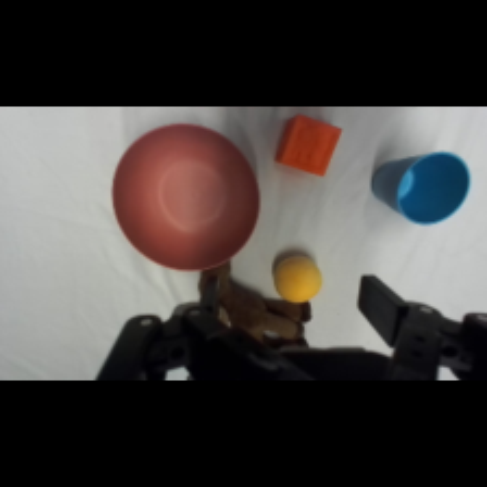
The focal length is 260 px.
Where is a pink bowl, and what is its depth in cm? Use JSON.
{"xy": [185, 196], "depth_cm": 37.2}
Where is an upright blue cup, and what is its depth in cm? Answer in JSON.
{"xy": [422, 188], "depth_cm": 34.5}
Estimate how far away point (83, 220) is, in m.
0.38
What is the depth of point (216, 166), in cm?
36.0
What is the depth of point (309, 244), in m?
0.40
